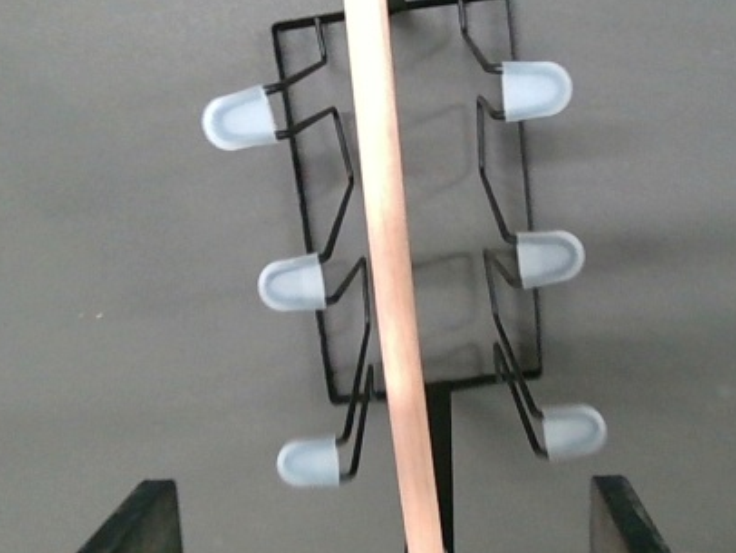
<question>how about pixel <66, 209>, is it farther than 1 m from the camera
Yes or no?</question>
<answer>no</answer>
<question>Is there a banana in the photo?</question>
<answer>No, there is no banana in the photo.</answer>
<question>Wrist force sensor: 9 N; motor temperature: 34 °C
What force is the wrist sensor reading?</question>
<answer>The wrist force sensor is reading 9 N.</answer>
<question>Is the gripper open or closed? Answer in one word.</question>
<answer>Open</answer>
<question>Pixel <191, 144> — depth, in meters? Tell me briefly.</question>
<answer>From the lens, pixel <191, 144> is about 0.408 m away.</answer>
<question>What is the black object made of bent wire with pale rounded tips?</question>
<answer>It is a black wire rack with pale, rubbery-looking caps on its prongs.</answer>
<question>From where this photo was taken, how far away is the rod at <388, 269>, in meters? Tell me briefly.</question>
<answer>The camera depth at the rod at <388, 269> is 0.241 m.</answer>
